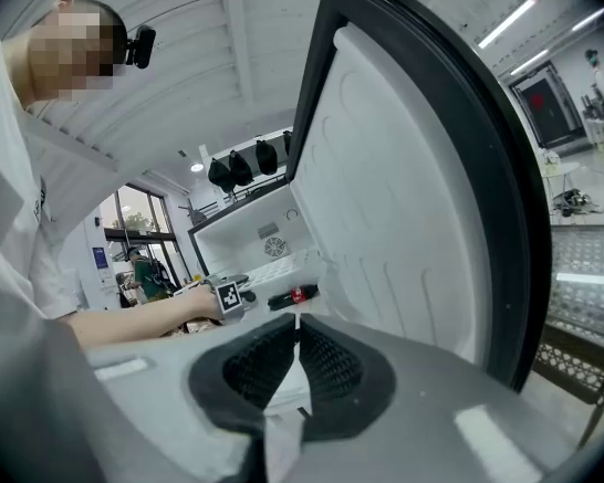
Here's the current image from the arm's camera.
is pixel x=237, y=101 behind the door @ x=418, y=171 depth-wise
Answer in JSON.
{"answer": true}
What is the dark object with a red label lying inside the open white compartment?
A bottle of cola
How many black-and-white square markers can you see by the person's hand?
One
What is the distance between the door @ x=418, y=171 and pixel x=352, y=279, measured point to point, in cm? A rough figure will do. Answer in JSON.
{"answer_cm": 25}
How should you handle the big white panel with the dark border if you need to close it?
Wait until the person's arm is clear, then swing it shut gently.
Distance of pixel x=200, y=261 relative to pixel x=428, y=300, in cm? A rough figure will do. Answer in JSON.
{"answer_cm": 60}
